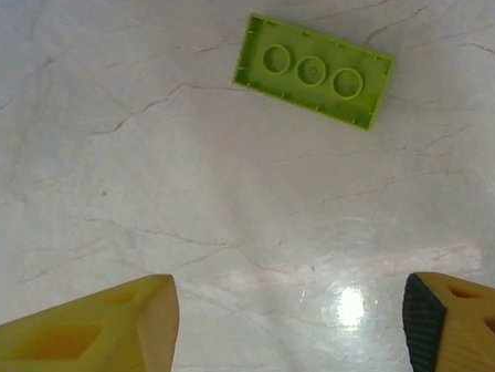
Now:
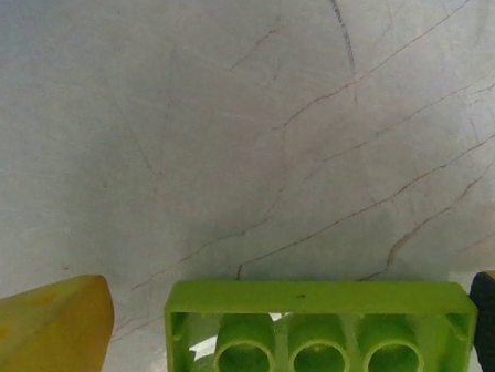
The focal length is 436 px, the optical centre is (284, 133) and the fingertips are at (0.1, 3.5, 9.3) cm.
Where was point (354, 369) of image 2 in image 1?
[327, 77]
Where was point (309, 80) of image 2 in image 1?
out of view
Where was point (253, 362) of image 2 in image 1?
[280, 61]
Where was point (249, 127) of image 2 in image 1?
out of view
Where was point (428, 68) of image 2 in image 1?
out of view
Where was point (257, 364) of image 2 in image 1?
[282, 63]
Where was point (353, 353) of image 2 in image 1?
[328, 69]
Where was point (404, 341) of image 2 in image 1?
[357, 72]
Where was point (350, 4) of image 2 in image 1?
out of view
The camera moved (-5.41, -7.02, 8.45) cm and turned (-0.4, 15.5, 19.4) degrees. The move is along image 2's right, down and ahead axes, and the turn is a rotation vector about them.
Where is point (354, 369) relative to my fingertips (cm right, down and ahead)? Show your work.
Match in image 1: (327, 77)
Lens distortion: small
Corrected for the turn = (327, 77) rotated by (0.4, -15.5, -19.4) degrees = (188, 82)
Disparity in y = 82 - 369 = -287 px
Pixels from centre = 82 - 133 = -51 px
Depth = (focal length * move down - pixels from centre * move ahead) / disparity = (436 * (-7.02) - (-51) * 8.45) / (-287) = (-3060.72 - (-430.95)) / (-287) = -2629.77 / (-287) = 9.2 cm
Right of the camera = (x - centre x) * depth / focal length = (354 - 284) * 9.2 / 436 = 1.5 cm
Down from the camera = (y - centre y) * depth / focal length = (369 - 133) * 9.2 / 436 = 5.0 cm
From the fingertips = (right, down, depth) - fingertips = (1.5, 5.0, 9.2) - (0.1, 3.5, 9.3) = (1.4, 1.5, -0.1) cm
Between the fingers? maybe
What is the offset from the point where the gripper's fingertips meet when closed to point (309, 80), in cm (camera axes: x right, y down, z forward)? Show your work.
Match in image 1: out of view, so can't triangulate
Estimated depth ≈ 9.0 cm
Right of the camera = (x - centre x) * depth / focal length = (309 - 284) * 9.0 / 436 = 0.5 cm
Down from the camera = (y - centre y) * depth / focal length = (80 - 133) * 9.0 / 436 = -1.1 cm
From the fingertips = (right, down, depth) - fingertips = (0.5, -1.1, 9.0) - (0.1, 3.5, 9.3) = (0.4, -4.6, -0.3) cm
Between the fingers? no
